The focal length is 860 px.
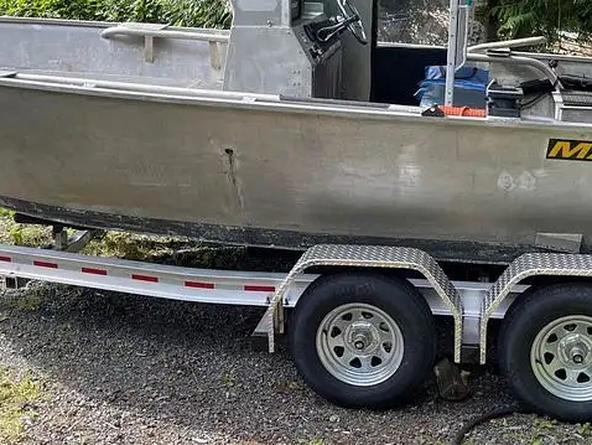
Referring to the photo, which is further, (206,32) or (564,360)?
(206,32)

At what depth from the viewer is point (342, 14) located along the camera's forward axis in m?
4.93

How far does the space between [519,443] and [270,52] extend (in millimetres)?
2186

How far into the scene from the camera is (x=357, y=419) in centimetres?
399

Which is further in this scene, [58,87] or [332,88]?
[332,88]

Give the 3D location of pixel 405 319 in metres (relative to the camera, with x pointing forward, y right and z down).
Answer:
(3.86, 0.49, 0.43)

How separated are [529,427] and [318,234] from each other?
51.0 inches

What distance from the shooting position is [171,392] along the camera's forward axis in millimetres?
4239

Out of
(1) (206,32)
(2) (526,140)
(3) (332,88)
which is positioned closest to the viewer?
(2) (526,140)

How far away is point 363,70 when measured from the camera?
16.7ft

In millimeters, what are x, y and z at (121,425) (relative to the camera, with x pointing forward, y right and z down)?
(3978, -772, 902)

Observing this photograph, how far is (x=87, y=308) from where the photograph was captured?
16.6 feet

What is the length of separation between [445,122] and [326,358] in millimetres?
1244

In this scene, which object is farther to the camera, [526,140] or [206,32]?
[206,32]

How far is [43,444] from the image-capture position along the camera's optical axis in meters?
3.85

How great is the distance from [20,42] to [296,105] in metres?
3.28

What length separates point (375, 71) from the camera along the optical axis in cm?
511

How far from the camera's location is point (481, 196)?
379 centimetres

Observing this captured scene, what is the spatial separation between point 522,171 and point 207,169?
56.1 inches

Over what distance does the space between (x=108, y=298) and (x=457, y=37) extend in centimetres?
258

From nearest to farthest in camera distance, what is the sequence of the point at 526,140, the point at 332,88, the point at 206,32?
the point at 526,140 → the point at 332,88 → the point at 206,32

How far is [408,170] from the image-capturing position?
3.78 meters

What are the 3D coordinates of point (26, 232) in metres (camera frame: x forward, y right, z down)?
(6.04, -1.84, 0.06)
